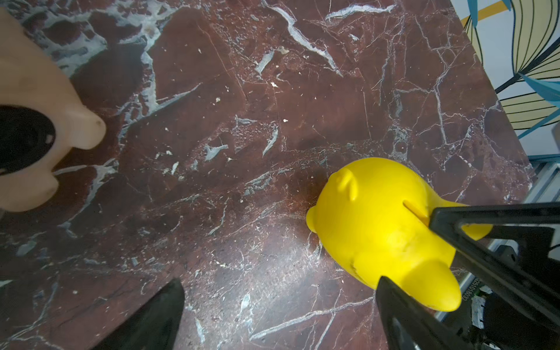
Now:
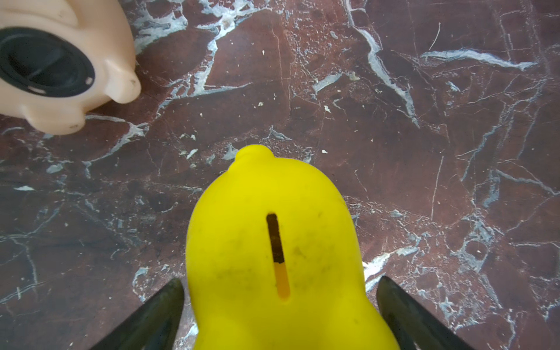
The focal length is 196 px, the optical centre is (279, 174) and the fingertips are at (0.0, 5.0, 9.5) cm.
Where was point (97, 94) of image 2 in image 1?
[61, 149]
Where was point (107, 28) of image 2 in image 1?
[53, 79]
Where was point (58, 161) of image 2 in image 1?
[26, 238]
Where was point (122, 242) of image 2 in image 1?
[146, 275]
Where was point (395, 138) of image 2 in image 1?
[330, 90]
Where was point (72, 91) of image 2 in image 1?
[34, 157]
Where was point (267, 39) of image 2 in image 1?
[197, 37]
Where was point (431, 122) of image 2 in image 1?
[349, 69]
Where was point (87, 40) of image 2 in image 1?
[41, 98]
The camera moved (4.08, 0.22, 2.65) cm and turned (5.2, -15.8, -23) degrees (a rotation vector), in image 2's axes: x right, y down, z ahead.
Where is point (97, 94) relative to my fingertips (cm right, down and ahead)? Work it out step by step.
Match in image 1: (61, 149)
Lens distortion: small
Without the rotation = (61, 149) rotated by (-5.2, 15.8, 23) degrees = (174, 114)
Parallax in x = 174 - 97 = 77 px
Pixels from centre = 174 - 279 = -105 px
Depth = (focal length · move right - pixels from centre · move ahead) / parallax = (196 · 4.08 - (-105) · 2.65) / 77 = (799.68 - (-278.25)) / 77 = 1077.93 / 77 = 14.0 cm
Right of the camera ≈ -13.0 cm
Down from the camera ≈ -5.3 cm
Offset = (right, down, depth) - fingertips = (-13.0, -5.3, 14.0) - (0.0, 5.0, 9.5) = (-13.0, -10.3, 4.5) cm
Between the fingers? no
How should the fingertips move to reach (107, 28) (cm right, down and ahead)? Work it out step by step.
Match in image 1: (53, 79)
Lens distortion: small
Without the rotation = (53, 79) rotated by (-5.2, 15.8, 23) degrees = (192, 63)
Parallax in x = 192 - 107 = 85 px
Pixels from centre = 192 - 279 = -87 px
Depth = (focal length · move right - pixels from centre · move ahead) / parallax = (196 · 4.08 - (-87) · 2.65) / 85 = (799.68 - (-230.55)) / 85 = 1030.23 / 85 = 12.1 cm
Right of the camera ≈ -10.6 cm
Down from the camera ≈ -8.4 cm
Offset = (right, down, depth) - fingertips = (-10.6, -8.4, 12.1) - (0.0, 5.0, 9.5) = (-10.6, -13.4, 2.6) cm
Between the fingers? no
